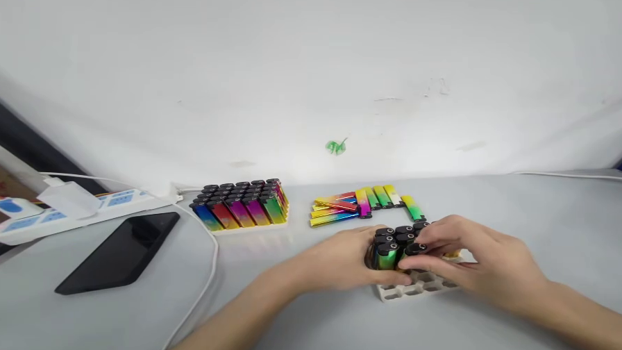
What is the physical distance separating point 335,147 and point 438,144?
0.20 metres

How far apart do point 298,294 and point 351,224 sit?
0.17 m

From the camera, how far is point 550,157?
0.38m

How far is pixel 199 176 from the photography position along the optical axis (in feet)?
1.69

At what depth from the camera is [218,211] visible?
0.34 m

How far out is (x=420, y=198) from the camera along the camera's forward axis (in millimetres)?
471

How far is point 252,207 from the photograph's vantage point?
1.103 feet

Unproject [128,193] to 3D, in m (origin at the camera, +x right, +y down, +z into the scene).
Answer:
(-0.346, 0.053, 0.508)

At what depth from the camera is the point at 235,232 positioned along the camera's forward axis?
1.204 feet

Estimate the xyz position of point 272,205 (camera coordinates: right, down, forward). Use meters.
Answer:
(-0.053, 0.060, 0.334)

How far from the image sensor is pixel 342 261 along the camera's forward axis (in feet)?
0.66

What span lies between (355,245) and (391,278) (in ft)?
0.19

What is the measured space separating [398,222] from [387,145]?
199 mm

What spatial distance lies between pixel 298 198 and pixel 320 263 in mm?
261

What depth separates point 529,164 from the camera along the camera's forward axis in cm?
39.4

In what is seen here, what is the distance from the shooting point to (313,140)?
17.46 inches

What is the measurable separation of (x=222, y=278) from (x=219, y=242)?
0.272 feet

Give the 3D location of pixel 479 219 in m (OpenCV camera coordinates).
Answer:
(0.386, 0.133, 0.433)
